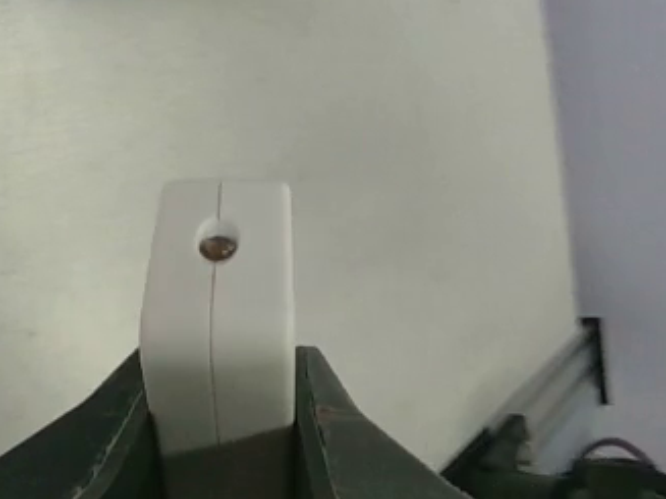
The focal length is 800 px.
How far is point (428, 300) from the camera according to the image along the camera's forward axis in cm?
54.6

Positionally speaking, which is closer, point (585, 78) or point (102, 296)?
point (102, 296)

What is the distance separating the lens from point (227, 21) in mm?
386

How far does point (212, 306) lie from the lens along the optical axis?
98 millimetres

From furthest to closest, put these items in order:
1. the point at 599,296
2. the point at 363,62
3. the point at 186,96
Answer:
the point at 599,296 > the point at 363,62 > the point at 186,96

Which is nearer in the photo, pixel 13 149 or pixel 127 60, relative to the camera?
pixel 13 149

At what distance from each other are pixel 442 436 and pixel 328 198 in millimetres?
208

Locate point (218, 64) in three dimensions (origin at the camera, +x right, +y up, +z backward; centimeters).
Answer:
(-5.5, 8.8, -38.1)

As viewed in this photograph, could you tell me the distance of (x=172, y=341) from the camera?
0.095 metres

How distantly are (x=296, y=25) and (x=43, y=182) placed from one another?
0.188 meters

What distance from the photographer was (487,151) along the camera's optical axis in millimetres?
629

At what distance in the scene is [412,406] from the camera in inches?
20.75

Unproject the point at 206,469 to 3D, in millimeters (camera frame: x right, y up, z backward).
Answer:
(-17, -30, -108)

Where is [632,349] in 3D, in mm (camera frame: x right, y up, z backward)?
(290, -98, -804)

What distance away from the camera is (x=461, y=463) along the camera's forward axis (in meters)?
0.582

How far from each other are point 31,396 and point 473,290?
0.381 m

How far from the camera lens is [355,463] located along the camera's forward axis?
0.285 feet

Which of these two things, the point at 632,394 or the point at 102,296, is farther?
the point at 632,394

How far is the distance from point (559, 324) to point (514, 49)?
25.3cm

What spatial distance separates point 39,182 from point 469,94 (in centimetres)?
38.6

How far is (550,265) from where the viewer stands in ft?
2.423

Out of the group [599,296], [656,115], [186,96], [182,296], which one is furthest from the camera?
[599,296]

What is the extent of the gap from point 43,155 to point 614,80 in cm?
58.7
